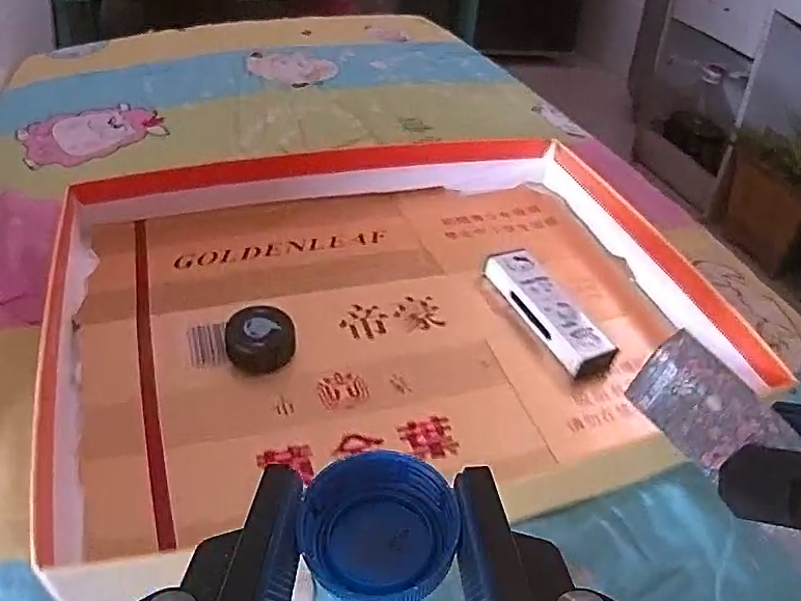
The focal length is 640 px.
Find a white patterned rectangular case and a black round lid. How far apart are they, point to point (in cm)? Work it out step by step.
White patterned rectangular case: at (551, 313), depth ≈ 28.9 cm
Black round lid: at (260, 339), depth ≈ 25.9 cm
Offset across the image ≈ 12.8 cm
Depth offset = 28.9 − 25.9 = 3.0 cm
Total distance = √(offset across the image² + depth offset²) = √(12.8² + 3.0²) = 13.1 cm
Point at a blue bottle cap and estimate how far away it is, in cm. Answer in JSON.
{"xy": [382, 547], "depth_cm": 11.5}
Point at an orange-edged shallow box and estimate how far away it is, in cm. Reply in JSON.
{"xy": [53, 397], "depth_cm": 21.8}
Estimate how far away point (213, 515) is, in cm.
21.1
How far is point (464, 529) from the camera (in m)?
0.107
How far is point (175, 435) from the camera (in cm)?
23.4
